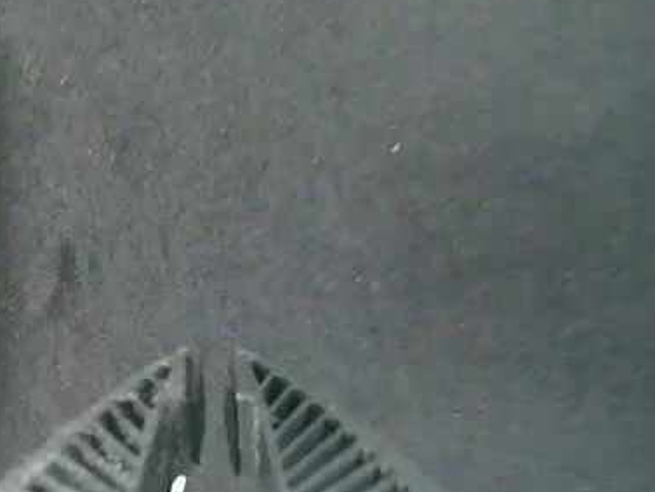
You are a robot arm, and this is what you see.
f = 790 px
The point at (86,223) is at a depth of 0.21 metres.
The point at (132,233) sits 0.21 metres from the camera.
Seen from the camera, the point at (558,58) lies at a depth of 0.22 metres.
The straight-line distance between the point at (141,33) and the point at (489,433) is 0.14 metres.
